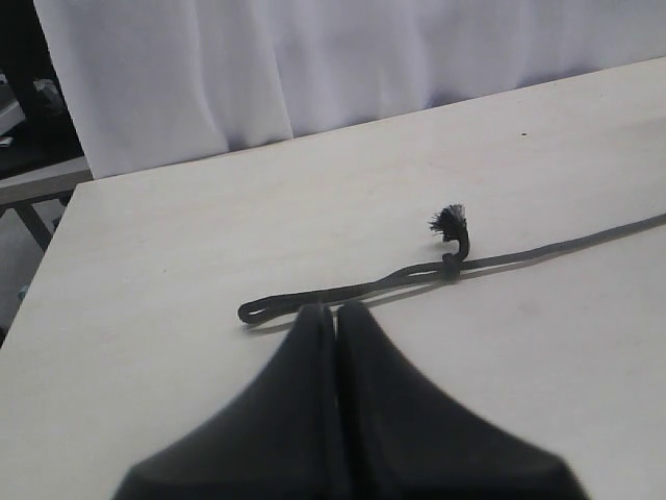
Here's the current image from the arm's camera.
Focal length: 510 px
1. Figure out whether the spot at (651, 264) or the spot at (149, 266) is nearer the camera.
Weighing the spot at (149, 266) against the spot at (651, 264) for camera distance, the nearer is the spot at (651, 264).
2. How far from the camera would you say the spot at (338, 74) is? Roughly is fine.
Looking through the camera, the spot at (338, 74) is about 66 centimeters away.
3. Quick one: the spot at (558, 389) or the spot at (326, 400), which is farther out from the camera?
Of the spot at (326, 400) and the spot at (558, 389), the one farther from the camera is the spot at (558, 389).
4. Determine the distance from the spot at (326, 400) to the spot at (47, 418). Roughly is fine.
The spot at (326, 400) and the spot at (47, 418) are 35 centimeters apart.
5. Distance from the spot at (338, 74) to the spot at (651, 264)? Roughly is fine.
The Euclidean distance from the spot at (651, 264) to the spot at (338, 74) measures 42 centimeters.
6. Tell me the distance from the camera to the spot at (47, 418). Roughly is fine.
The spot at (47, 418) is at a depth of 35 centimeters.
